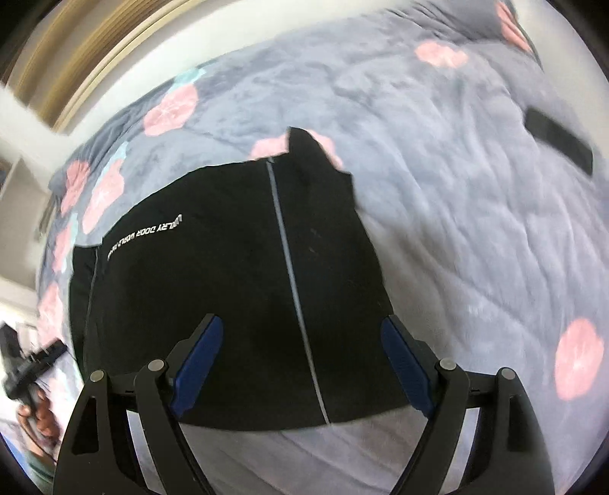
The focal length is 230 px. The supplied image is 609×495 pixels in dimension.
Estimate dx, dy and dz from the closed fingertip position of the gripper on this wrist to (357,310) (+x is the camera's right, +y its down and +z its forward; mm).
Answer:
(45, 11, 61)

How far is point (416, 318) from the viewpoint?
0.202 metres

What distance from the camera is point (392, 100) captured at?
291mm

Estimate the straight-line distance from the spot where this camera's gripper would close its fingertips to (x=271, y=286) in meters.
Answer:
0.079

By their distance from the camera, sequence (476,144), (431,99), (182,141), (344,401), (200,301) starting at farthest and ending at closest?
(182,141), (431,99), (476,144), (200,301), (344,401)

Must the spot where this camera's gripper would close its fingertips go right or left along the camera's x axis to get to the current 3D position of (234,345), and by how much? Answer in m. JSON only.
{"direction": "left", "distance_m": 0.060}

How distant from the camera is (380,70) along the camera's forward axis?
31.9cm

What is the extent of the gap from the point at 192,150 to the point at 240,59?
0.296 meters

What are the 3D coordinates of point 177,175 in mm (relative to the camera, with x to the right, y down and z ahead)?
(-230, -144, 370)

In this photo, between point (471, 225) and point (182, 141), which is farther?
point (182, 141)

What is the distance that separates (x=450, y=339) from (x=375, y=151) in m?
0.238

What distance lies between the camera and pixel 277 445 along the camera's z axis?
0.179m

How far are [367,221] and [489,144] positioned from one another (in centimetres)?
22.8

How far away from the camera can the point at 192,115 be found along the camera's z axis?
0.439 m

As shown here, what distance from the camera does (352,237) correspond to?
0.214 meters

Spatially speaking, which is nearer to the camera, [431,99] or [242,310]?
[242,310]

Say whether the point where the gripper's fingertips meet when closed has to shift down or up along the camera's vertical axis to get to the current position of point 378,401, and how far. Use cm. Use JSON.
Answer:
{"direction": "down", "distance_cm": 9.0}

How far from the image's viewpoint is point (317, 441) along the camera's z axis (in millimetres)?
173

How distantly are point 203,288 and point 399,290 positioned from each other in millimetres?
187

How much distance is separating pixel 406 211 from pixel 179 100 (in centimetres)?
61.4

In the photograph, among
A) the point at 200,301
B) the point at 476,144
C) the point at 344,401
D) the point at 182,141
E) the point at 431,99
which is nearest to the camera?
the point at 344,401

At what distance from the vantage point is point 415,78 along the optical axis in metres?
0.293

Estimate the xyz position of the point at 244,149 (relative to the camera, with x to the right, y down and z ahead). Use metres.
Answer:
(-0.094, -0.166, 0.341)

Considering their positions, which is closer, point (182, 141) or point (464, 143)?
point (464, 143)

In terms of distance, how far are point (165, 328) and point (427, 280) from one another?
259mm

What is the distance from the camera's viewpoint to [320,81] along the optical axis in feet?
1.146

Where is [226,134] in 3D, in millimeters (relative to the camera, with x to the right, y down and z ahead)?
(-138, -216, 370)
